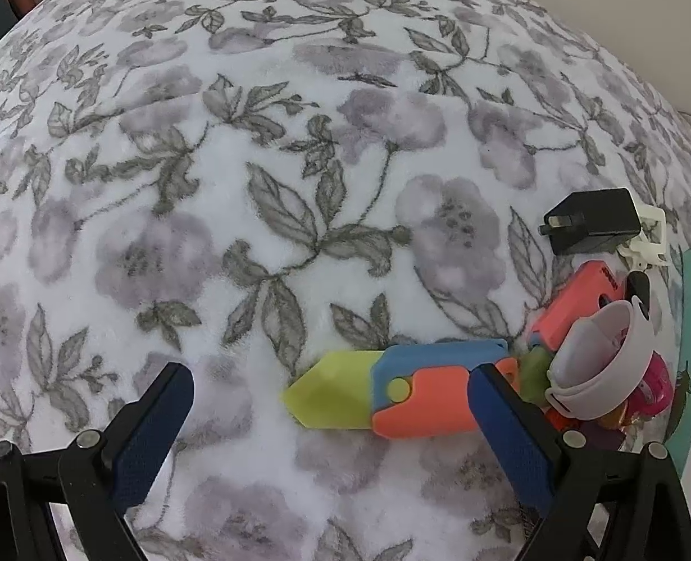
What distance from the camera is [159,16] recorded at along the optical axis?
22.1cm

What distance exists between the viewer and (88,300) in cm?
15.3

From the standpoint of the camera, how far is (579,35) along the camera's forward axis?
0.27m

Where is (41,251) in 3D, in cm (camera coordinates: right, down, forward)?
(-19.3, -1.7, 15.6)

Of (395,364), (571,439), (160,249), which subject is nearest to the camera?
(571,439)

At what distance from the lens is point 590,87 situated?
0.23 m

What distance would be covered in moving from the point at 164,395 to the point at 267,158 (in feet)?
0.46

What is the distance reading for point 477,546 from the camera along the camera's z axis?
0.14 meters

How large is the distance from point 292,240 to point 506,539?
20.8 cm

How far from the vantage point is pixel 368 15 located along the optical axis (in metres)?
0.23

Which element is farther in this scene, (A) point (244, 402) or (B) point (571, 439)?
(A) point (244, 402)

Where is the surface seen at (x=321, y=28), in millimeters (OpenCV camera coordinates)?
(-16, -198, 220)

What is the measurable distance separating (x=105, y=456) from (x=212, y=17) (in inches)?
12.63

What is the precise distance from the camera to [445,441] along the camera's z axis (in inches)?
6.00

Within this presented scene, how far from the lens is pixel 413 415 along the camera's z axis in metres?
0.14

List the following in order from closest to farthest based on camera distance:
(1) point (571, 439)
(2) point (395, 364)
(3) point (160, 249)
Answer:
(1) point (571, 439) → (2) point (395, 364) → (3) point (160, 249)

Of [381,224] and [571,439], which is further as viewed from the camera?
[381,224]

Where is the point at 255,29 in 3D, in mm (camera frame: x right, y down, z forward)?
(-69, -201, 216)

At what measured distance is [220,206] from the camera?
17.3cm

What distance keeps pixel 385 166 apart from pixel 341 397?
4.95 inches

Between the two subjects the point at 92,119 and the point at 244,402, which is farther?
the point at 92,119

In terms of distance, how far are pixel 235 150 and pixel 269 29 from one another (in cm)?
12.9

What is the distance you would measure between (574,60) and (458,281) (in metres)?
0.30
